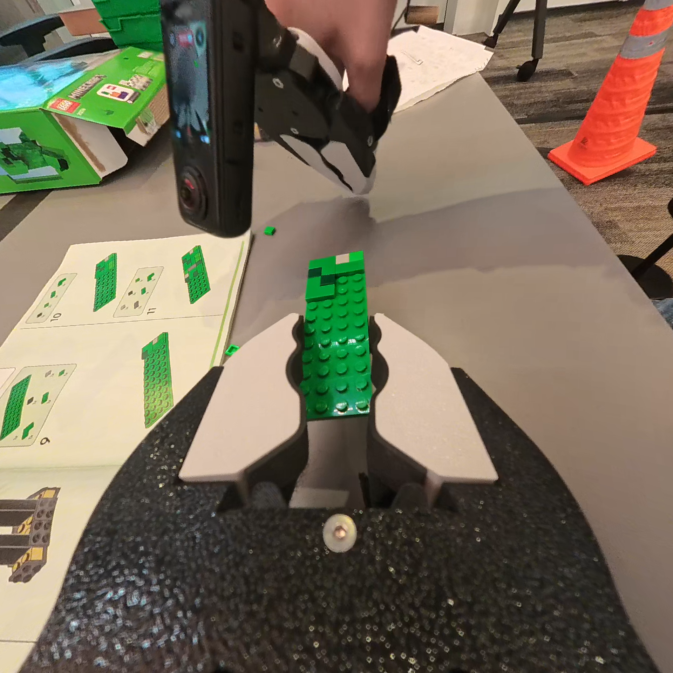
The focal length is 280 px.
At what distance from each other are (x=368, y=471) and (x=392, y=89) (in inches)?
9.69

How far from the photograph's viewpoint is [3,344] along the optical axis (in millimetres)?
214

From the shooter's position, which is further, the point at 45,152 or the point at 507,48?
the point at 507,48

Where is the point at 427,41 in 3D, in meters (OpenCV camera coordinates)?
(0.146, -0.475, 0.454)

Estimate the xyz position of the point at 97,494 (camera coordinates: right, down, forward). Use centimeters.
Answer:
(-11.7, 7.7, 13.8)

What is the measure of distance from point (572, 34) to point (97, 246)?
412.5cm

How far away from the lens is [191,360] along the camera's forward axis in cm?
19.0

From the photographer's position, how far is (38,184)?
338 millimetres

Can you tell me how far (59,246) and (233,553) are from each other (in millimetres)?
370

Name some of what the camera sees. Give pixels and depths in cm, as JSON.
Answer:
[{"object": "green plate", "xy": [337, 349], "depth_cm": 12.7}]

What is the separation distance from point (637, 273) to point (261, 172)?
1.247 meters

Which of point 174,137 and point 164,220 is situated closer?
point 174,137

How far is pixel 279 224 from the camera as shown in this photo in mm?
267

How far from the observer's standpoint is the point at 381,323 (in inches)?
4.63

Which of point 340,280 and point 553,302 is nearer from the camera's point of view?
point 340,280

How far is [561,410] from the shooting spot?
153 mm

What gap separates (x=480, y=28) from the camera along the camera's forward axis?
2.732 m

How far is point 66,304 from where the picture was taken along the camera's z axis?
0.231 metres
